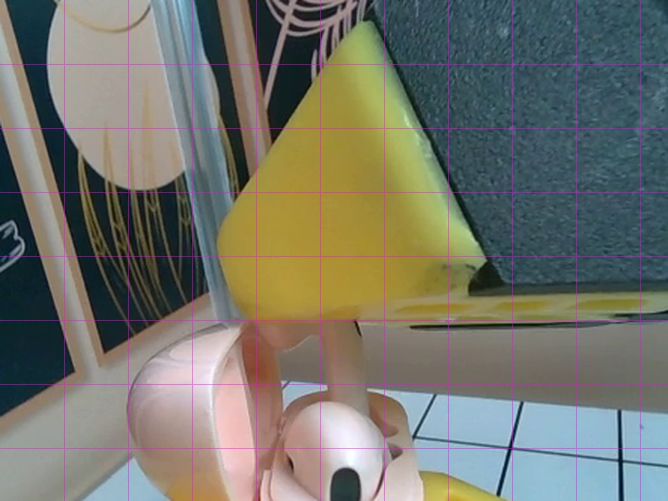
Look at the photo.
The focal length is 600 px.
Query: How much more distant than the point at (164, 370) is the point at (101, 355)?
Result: 59.3 centimeters
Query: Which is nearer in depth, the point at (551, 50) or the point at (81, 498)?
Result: the point at (551, 50)
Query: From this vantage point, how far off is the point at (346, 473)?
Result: 6.6 centimeters
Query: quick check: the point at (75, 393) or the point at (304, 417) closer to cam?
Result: the point at (304, 417)
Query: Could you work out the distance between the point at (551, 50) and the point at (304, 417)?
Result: 5.0 centimeters
